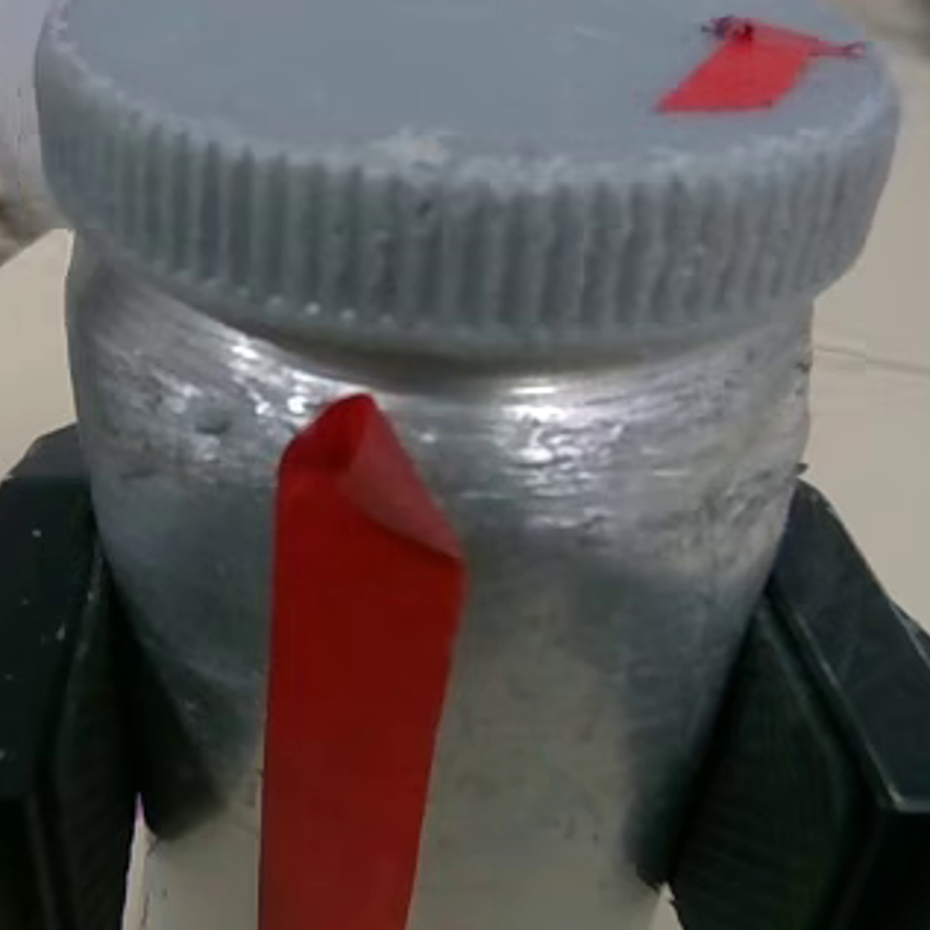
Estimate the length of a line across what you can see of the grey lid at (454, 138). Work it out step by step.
True size ≈ 4.4 cm
Edges: (43, 126), (891, 151)
Size in the image = √((891 - 43)² + (151 - 126)²) = 848 px
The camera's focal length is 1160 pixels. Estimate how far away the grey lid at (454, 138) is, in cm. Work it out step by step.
Depth = focal length × true size / size in the image = 1160 × 4.4 / 848 = 6.0 cm
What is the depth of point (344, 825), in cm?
6.4
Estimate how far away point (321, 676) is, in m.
0.060
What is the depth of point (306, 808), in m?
0.064
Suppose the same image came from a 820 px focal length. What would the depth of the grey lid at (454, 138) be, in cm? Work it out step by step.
Depth = focal length × true size / size in the image = 820 × 4.4 / 848 = 4.3 cm
